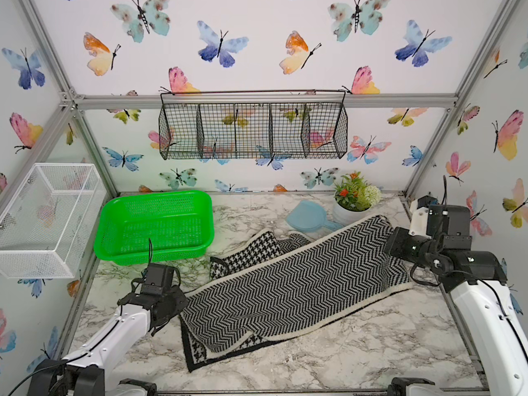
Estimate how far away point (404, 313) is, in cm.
92.2
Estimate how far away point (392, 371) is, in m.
0.82
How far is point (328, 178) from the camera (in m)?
1.23
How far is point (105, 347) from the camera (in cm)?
49.0
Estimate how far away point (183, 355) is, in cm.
84.5
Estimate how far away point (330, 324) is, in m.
0.87
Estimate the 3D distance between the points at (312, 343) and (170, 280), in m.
0.44
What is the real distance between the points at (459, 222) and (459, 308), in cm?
15.0
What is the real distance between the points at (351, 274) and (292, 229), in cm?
33.1
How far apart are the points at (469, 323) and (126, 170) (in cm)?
112.7
